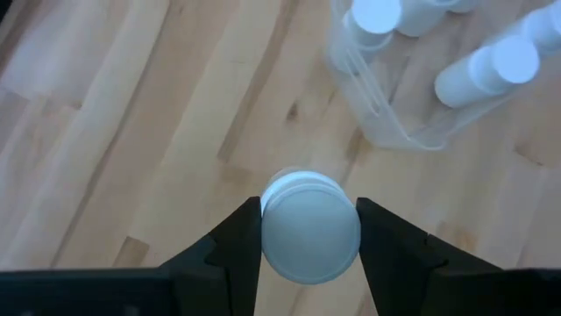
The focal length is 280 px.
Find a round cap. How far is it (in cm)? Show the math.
Pixel: (514, 56)
Endpoints: (505, 38), (526, 81)
Span in the image = √((526 - 505)² + (81 - 38)²) = 48 px
True span ≈ 3.6 cm
Distance from the camera = focal length × true span / span in the image = 280 × 3.6 / 48 = 21.0 cm
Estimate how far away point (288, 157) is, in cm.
26.7
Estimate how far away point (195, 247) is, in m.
0.067
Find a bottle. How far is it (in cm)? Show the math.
Pixel: (500, 67)
Endpoints: (476, 51), (498, 95)
Span in the image = √((498 - 476)² + (95 - 51)²) = 49 px
True span ≈ 3.9 cm
Distance from the camera = focal length × true span / span in the image = 280 × 3.9 / 49 = 22.3 cm
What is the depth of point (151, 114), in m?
0.263
